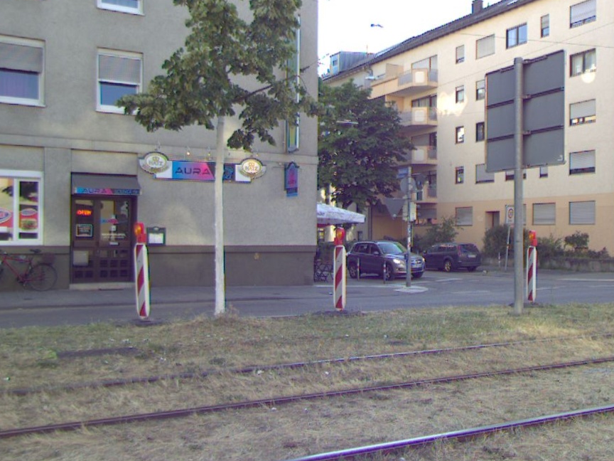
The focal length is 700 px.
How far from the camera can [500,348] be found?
27.1ft

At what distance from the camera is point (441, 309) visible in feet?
37.6

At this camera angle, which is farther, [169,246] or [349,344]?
[169,246]

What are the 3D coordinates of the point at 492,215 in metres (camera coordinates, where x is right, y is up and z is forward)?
(12.74, 1.02, 46.97)

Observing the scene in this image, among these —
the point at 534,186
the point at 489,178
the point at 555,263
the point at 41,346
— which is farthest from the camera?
the point at 489,178

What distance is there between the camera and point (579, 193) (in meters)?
38.8

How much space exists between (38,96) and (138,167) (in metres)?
3.03

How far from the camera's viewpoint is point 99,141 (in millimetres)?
19618

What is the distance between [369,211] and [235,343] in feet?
169

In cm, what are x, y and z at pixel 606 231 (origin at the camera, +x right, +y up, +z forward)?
(1647, -6, 3708)

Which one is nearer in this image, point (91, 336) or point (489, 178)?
point (91, 336)

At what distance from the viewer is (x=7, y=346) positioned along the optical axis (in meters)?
8.14

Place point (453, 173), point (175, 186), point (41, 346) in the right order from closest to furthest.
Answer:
point (41, 346)
point (175, 186)
point (453, 173)

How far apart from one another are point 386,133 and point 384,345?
4276 cm

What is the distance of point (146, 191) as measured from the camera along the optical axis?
20.2 metres

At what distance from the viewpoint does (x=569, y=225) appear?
1554 inches

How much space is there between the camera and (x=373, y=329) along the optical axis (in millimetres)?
9434

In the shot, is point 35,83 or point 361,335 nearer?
point 361,335

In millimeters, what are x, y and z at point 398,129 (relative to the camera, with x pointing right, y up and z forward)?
(7387, 7713, 55461)

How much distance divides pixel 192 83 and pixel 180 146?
10.7 metres

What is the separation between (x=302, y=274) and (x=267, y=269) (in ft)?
3.97

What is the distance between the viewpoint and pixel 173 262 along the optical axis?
20621 millimetres

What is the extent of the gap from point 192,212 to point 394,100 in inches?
1466
